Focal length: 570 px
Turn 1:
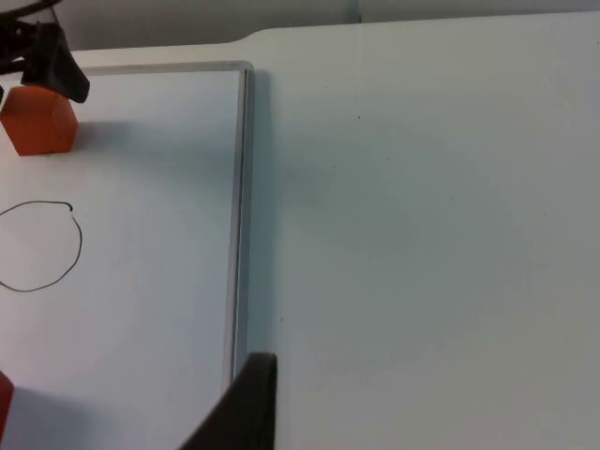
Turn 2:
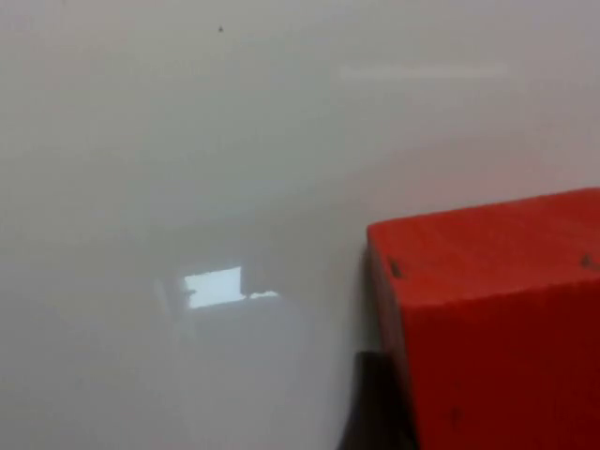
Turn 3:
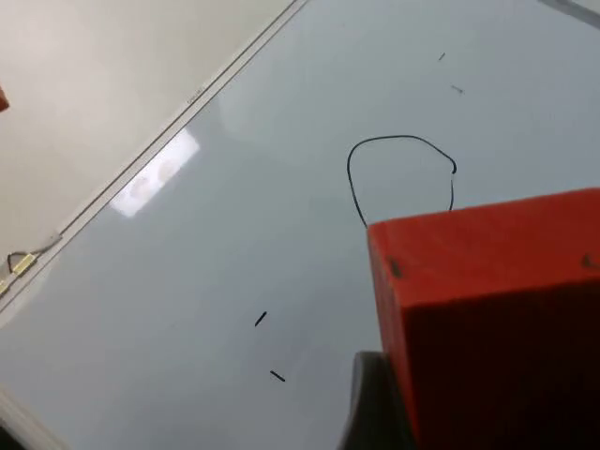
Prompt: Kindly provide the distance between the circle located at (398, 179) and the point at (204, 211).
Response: 6.5in.

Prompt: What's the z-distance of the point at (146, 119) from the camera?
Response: 20.9in.

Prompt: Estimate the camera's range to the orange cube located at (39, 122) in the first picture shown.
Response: 21.5in.

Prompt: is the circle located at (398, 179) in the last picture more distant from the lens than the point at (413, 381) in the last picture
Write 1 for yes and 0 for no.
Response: 1

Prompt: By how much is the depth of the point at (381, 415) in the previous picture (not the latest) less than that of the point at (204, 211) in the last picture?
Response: 15.3in.

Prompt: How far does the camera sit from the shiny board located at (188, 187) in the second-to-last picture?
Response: 5.2in.

